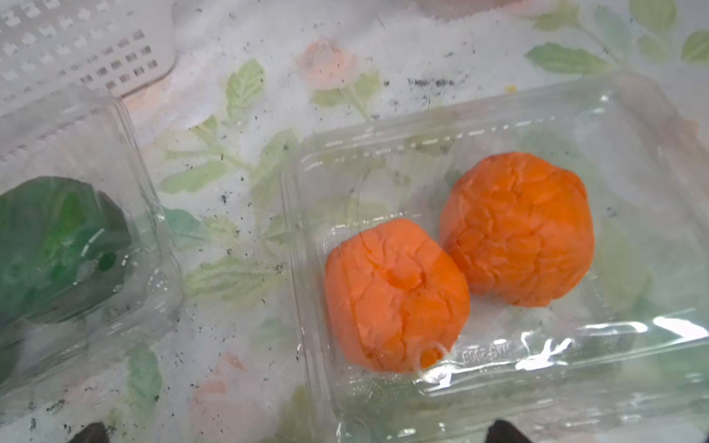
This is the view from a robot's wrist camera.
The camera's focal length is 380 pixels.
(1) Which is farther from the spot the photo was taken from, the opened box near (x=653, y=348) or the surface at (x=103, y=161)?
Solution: surface at (x=103, y=161)
